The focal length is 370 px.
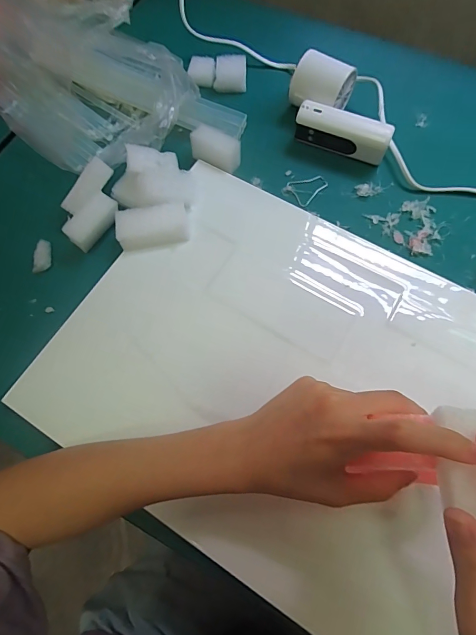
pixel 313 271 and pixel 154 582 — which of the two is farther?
pixel 154 582

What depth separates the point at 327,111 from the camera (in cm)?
37.2

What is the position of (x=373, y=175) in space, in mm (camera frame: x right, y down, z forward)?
(142, -149, 390)

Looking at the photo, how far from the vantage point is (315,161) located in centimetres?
39.9

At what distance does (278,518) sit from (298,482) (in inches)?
3.36

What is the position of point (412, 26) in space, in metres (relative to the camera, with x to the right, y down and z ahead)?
(0.258, -0.432, 0.550)

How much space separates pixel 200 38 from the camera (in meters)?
0.436

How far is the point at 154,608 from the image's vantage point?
15.16 inches

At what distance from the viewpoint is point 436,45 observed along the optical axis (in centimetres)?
55.3

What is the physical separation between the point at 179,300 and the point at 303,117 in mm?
226

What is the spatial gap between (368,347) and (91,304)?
251 millimetres

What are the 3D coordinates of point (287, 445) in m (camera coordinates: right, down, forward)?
(0.029, 0.074, 0.215)

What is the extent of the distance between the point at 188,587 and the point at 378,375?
31.3 cm

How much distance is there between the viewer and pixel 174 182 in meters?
0.363

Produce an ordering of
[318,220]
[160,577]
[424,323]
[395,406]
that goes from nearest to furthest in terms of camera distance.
1. [395,406]
2. [424,323]
3. [318,220]
4. [160,577]

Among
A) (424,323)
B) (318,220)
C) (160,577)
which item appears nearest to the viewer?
(424,323)

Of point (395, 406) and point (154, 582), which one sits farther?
point (154, 582)

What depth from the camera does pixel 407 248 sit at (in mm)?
359

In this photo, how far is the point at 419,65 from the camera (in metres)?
0.464

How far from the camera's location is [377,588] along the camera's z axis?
0.846 ft

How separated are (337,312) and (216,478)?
17.8 cm

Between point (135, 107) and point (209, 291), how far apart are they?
0.825ft

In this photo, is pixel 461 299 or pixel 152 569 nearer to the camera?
pixel 461 299
